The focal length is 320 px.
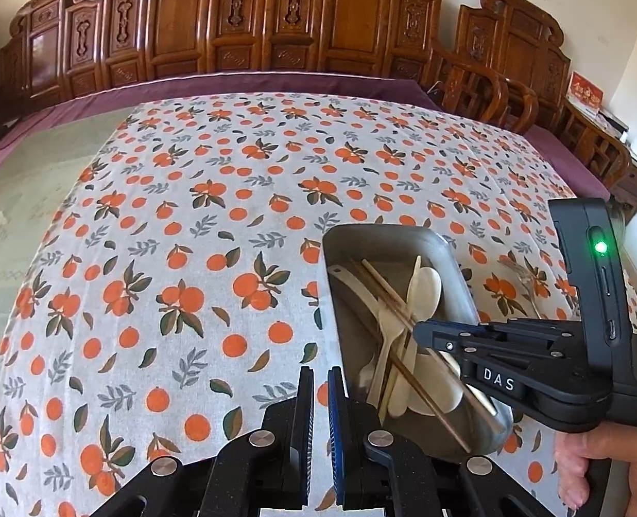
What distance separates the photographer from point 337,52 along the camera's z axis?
1.086 m

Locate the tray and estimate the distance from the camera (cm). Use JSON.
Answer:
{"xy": [456, 278], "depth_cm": 26.4}

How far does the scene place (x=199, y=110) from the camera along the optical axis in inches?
21.44

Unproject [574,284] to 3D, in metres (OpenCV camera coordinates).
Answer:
(0.113, 0.007, 0.106)

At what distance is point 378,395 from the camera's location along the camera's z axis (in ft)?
0.716

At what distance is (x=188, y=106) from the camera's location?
0.559 metres

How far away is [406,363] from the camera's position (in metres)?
0.236

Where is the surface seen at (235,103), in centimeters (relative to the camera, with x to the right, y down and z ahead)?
(-16.6, -31.8, 57.3)

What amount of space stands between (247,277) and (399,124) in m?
0.465

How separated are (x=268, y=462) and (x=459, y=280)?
0.781ft

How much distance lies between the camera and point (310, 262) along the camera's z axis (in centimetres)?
31.8

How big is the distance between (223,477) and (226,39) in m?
1.371

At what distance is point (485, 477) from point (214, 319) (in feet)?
0.813

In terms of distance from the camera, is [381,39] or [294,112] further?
[381,39]

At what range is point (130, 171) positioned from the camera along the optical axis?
40.1 centimetres

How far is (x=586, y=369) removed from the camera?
0.347 feet

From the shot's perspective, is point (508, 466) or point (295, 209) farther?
point (295, 209)

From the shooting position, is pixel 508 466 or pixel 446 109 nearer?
pixel 508 466
